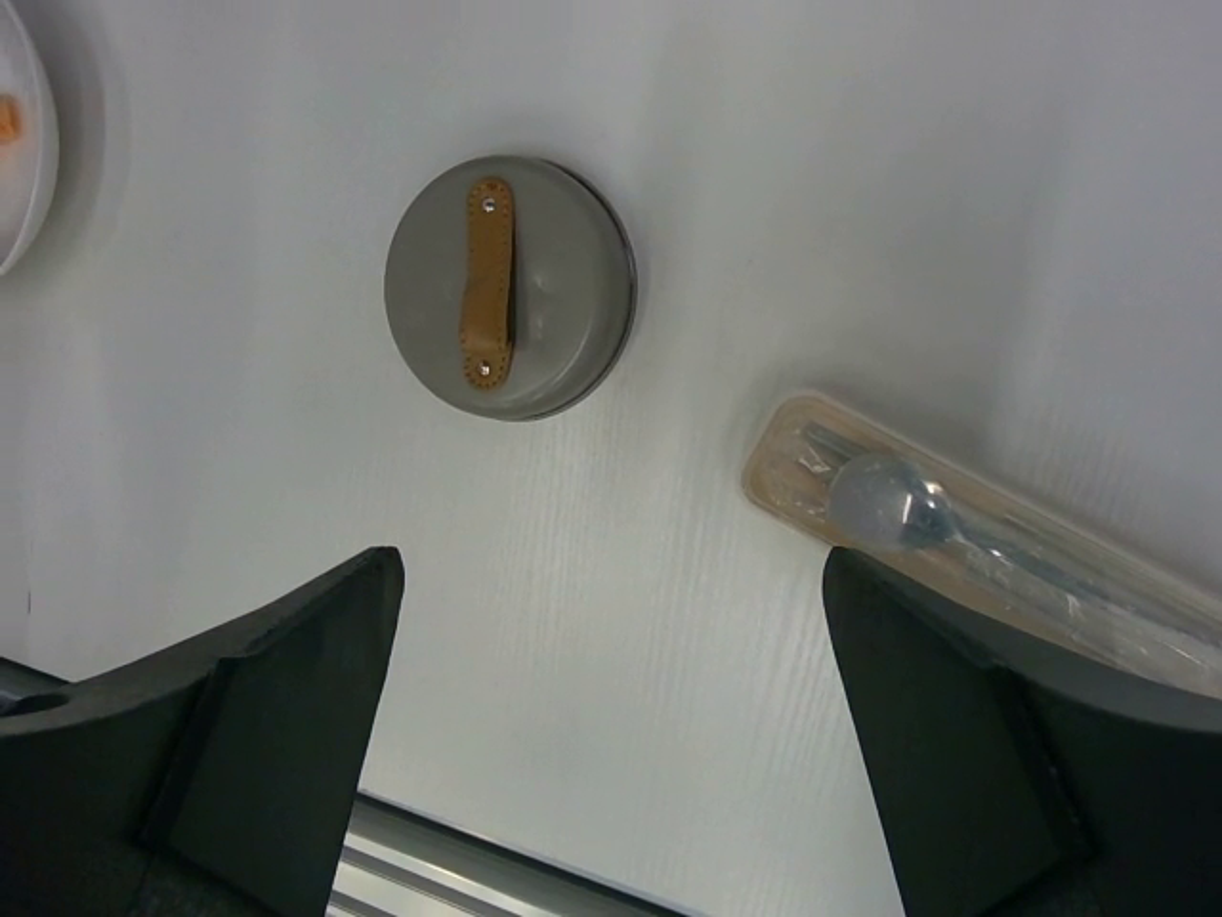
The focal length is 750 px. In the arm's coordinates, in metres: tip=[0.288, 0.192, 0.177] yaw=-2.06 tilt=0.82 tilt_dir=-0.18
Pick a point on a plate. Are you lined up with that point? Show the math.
Plate: at (31, 157)
Spot straight below the gripper: (742, 474)
Gap right in the picture ≈ -0.363 m
Gap up in the picture ≈ 0.158 m
Picture right, in the arm's axes = (cos(yaw), sin(yaw)) = (cos(-2.06), sin(-2.06)) = (-0.470, -0.883)
Picture up, in the arm's axes = (-sin(yaw), cos(yaw)) = (0.883, -0.470)
Move = gap right · picture right + gap up · picture up = -0.363 · (-0.470, -0.883) + 0.158 · (0.883, -0.470) = (0.310, 0.246) m
New position = tip + move = (0.288, 0.192) + (0.310, 0.246) = (0.598, 0.438) m
Distance to move = √(0.310² + 0.246²) = 0.396 m
Lined up (within 0.02 m)? 0.396 ≥ 0.02, so no
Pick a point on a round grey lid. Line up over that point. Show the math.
Round grey lid: at (575, 277)
Spot straight below the gripper: (742, 474)
Gap right in the picture ≈ -0.061 m
Gap up in the picture ≈ 0.078 m
Picture right, in the arm's axes = (cos(yaw), sin(yaw)) = (cos(-2.06), sin(-2.06)) = (-0.470, -0.883)
Picture up, in the arm's axes = (-sin(yaw), cos(yaw)) = (0.883, -0.470)
Move = gap right · picture right + gap up · picture up = -0.061 · (-0.470, -0.883) + 0.078 · (0.883, -0.470) = (0.098, 0.017) m
New position = tip + move = (0.288, 0.192) + (0.098, 0.017) = (0.386, 0.209) m
Distance to move = √(0.098² + 0.017²) = 0.099 m
Lined up before moving (within 0.02 m)? 0.099 ≥ 0.02, so no
